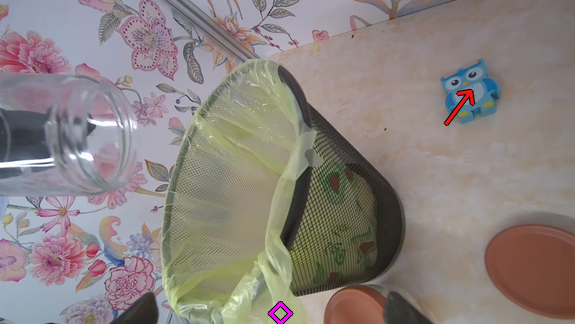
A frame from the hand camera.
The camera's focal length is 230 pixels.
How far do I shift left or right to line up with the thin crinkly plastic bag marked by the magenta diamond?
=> 5 mm right
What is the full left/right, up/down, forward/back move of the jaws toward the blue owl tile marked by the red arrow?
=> 262 mm right, 49 mm up and 257 mm forward
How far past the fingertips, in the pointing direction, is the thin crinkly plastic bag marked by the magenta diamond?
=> 23 mm
